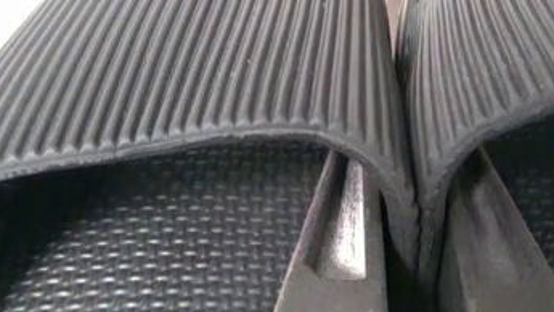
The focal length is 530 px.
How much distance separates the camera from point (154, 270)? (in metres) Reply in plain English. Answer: From the viewpoint of this photo, point (154, 270) is 0.106 metres away.
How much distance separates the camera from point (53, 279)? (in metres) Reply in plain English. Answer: From the viewpoint of this photo, point (53, 279) is 0.110 metres away.
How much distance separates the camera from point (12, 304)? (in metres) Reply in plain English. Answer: From the viewpoint of this photo, point (12, 304) is 0.109 metres away.
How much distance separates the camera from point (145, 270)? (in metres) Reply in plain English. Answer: From the viewpoint of this photo, point (145, 270) is 0.107 metres away.
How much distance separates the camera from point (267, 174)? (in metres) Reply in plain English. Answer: From the viewpoint of this photo, point (267, 174) is 0.106 metres away.
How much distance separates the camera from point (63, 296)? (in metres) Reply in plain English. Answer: From the viewpoint of this photo, point (63, 296) is 0.108 metres away.
